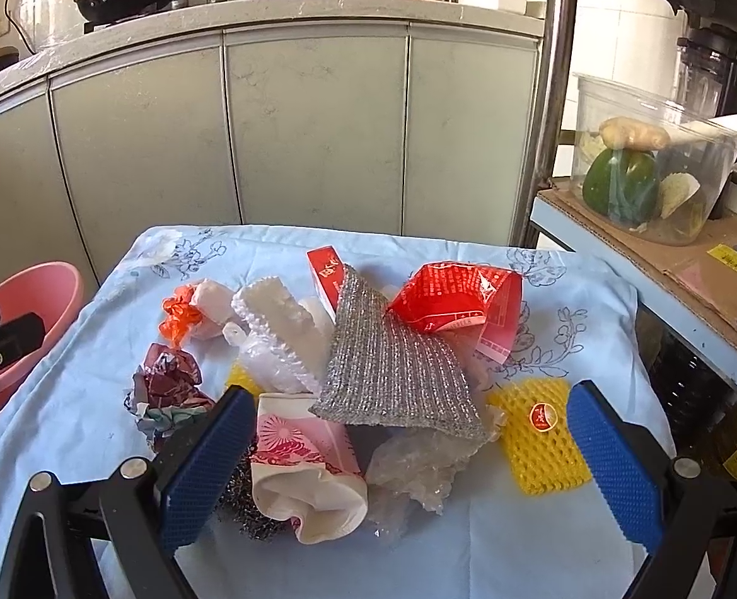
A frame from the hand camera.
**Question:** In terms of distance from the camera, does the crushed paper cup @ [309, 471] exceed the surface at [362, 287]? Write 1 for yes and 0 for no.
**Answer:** 0

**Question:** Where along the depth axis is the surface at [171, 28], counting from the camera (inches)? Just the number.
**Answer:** 20.7

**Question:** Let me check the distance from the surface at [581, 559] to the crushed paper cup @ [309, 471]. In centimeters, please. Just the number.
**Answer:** 15.0

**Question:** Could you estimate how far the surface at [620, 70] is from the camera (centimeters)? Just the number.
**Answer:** 58.4

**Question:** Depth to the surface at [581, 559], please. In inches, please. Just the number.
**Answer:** 5.9

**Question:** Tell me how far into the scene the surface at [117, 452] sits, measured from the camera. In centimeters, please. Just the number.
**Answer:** 20.7

